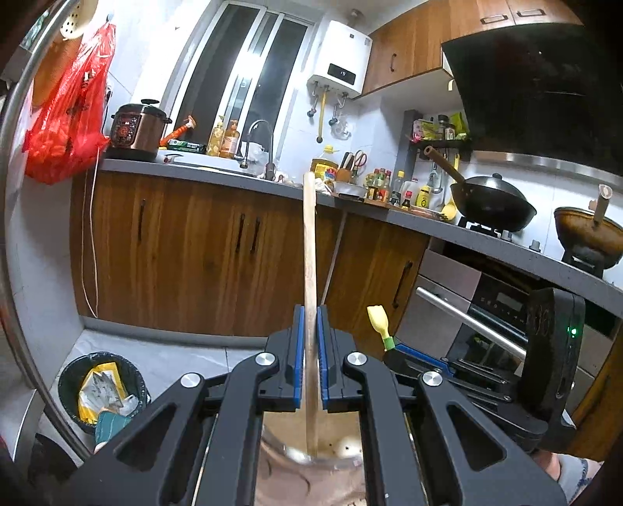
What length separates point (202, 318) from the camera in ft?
3.151

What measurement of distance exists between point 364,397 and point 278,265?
969 mm

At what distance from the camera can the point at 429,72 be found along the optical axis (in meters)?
0.800

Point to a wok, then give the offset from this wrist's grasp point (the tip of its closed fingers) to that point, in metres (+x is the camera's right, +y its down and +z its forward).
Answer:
(491, 202), offset (0.579, -0.204, 0.454)

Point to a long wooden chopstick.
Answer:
[310,272]

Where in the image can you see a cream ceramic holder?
(312,463)

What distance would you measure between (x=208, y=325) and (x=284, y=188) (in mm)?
682

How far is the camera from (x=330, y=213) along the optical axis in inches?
40.62

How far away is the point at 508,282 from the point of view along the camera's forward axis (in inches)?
15.52

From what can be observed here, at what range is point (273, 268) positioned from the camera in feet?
3.327

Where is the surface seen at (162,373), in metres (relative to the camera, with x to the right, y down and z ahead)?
(-0.600, 0.486, 0.763)

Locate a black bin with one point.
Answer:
[101,389]

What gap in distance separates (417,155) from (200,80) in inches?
61.09

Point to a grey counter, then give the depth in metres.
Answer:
(234, 176), 0.823 metres

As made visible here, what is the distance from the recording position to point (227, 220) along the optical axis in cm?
88.2

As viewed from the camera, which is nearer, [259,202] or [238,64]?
[259,202]

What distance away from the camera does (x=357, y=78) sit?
1256 millimetres

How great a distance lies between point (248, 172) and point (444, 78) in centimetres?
118.1

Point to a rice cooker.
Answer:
(136,132)

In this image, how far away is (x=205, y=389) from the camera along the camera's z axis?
0.060 meters

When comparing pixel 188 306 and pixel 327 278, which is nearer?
pixel 188 306

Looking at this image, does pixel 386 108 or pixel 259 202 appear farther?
pixel 386 108

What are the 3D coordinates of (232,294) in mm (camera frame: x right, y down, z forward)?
(-326, 167, 980)
